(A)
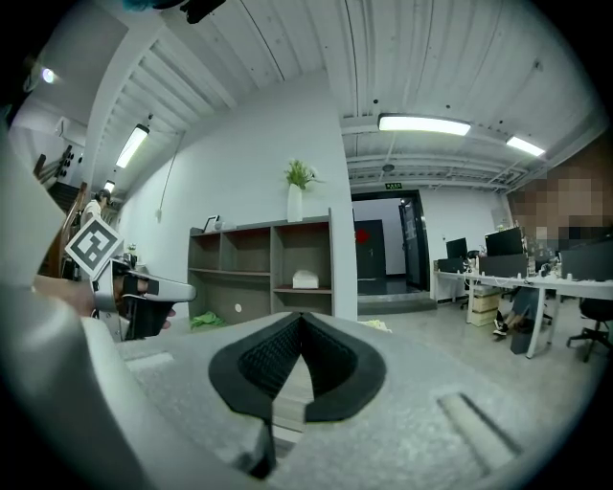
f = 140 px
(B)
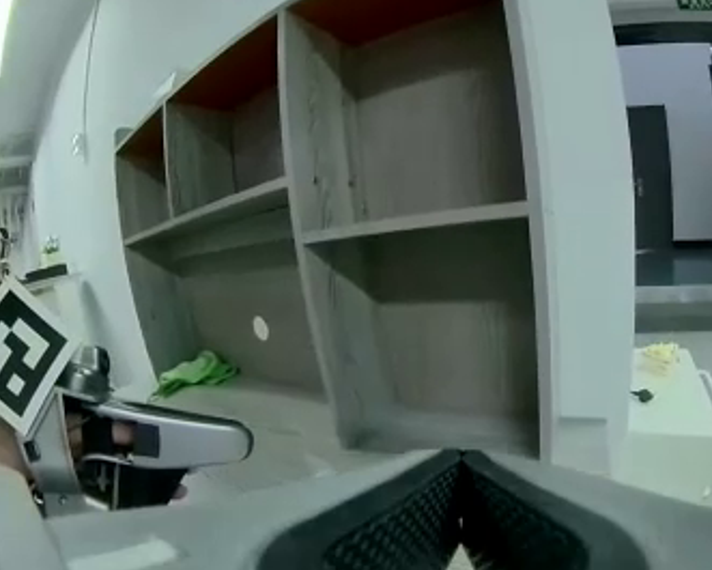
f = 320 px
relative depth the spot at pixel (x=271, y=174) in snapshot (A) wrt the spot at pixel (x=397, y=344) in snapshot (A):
29.6 inches
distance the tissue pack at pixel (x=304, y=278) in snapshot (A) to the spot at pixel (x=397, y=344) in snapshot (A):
20.0 inches
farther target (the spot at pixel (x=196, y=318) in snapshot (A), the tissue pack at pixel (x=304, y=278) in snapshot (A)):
The spot at pixel (x=196, y=318) in snapshot (A)
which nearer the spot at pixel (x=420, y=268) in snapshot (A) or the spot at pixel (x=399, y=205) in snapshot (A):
The spot at pixel (x=420, y=268) in snapshot (A)
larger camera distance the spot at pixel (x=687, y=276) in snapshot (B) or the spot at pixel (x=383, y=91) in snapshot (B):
The spot at pixel (x=687, y=276) in snapshot (B)
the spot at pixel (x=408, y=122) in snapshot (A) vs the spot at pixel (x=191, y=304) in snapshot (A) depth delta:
11.4 inches
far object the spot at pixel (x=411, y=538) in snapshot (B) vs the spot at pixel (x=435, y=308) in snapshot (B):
The spot at pixel (x=435, y=308) in snapshot (B)
